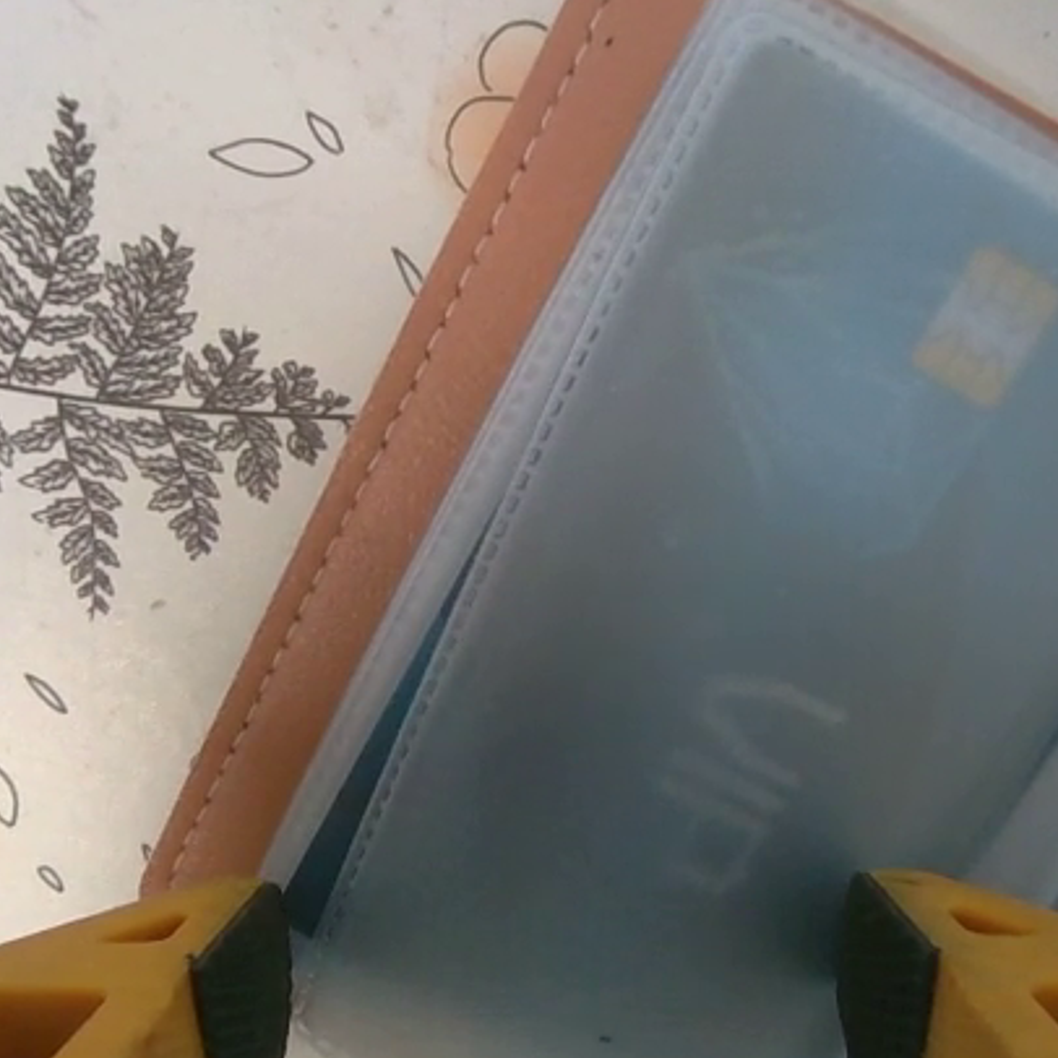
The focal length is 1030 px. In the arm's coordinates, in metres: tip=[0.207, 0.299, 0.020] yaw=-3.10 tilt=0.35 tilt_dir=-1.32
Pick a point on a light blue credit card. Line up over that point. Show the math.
Light blue credit card: pixel (845, 558)
Spot straight below the gripper: (571, 897)
Gap right in the picture ~ 0.025 m
Gap up in the picture ~ 0.033 m
Picture right, in the arm's axes = (cos(yaw), sin(yaw)) = (cos(-3.10), sin(-3.10)) = (-0.999, -0.042)
Picture up, in the arm's axes = (-sin(yaw), cos(yaw)) = (0.042, -0.999)
Move = gap right * picture right + gap up * picture up = 0.025 * (-0.999, -0.042) + 0.033 * (0.042, -0.999) = (-0.024, -0.034) m
Goal = tip + move = (0.207, 0.299) + (-0.024, -0.034) = (0.183, 0.265) m
Length of the move = sqrt((-0.024)**2 + (-0.034)**2) = 0.042 m
Already lined up (within 0.02 m)? 0.042 >= 0.02, so no
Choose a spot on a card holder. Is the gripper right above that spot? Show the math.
Card holder: pixel (407, 428)
Spot straight below the gripper: (571, 897)
Gap right in the picture ~ -0.015 m
Gap up in the picture ~ 0.046 m
Picture right, in the arm's axes = (cos(yaw), sin(yaw)) = (cos(-3.10), sin(-3.10)) = (-0.999, -0.042)
Picture up, in the arm's axes = (-sin(yaw), cos(yaw)) = (0.042, -0.999)
Move = gap right * picture right + gap up * picture up = -0.015 * (-0.999, -0.042) + 0.046 * (0.042, -0.999) = (0.017, -0.045) m
Goal = tip + move = (0.207, 0.299) + (0.017, -0.045) = (0.224, 0.254) m
Length of the move = sqrt(0.017**2 + (-0.045)**2) = 0.048 m
Lined up (within 0.02 m)? 0.048 >= 0.02, so no
